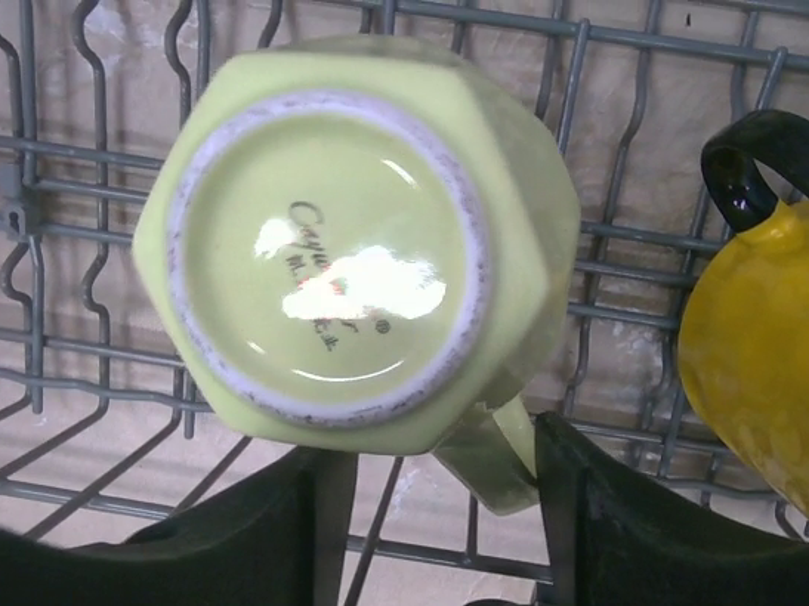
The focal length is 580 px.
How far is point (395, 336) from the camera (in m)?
0.085
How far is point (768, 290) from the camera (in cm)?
14.8
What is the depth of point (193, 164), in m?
0.082
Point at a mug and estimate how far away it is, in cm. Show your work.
Location: (796, 333)
Edges: (794, 116), (794, 504)
Span in the image = 504 − 116 = 388 px
Actual span ≈ 9.1 cm
Distance = focal length × actual span ÷ span in the image = 580 × 9.1 ÷ 388 = 13.6 cm
